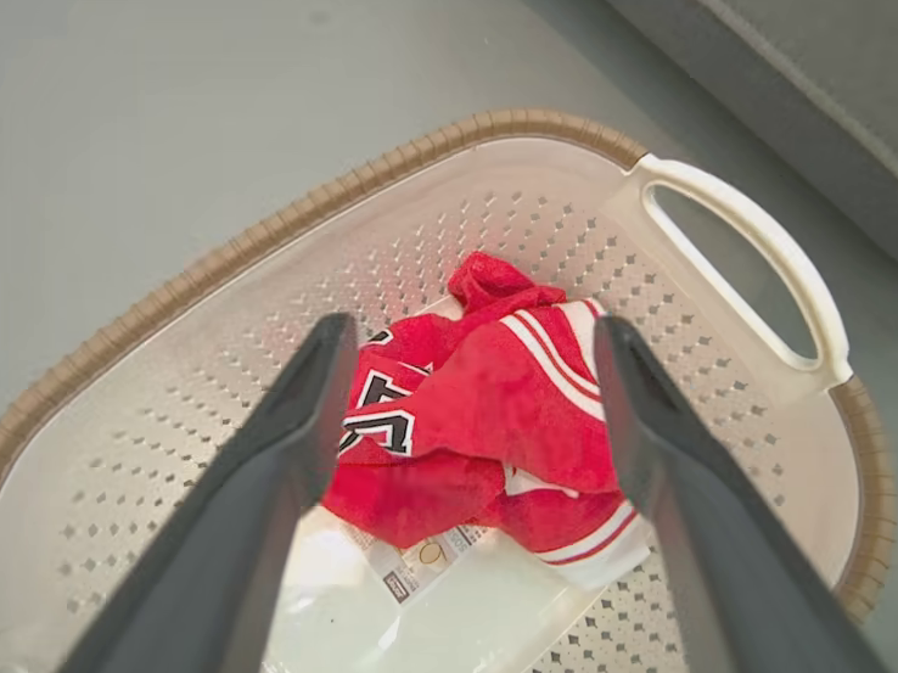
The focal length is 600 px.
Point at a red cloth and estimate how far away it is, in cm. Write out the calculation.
Position in the image: (475, 438)
Opposite edges: (476, 523), (535, 285)
Apparent size = √((535 − 476)² + (523 − 285)²) = 245 px
Real size ≈ 12.7 cm
Depth = focal length × real size ÷ apparent size = 600 × 12.7 ÷ 245 = 31.1 cm
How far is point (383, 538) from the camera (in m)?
0.300
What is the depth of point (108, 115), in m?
0.409
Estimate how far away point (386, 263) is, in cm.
27.8
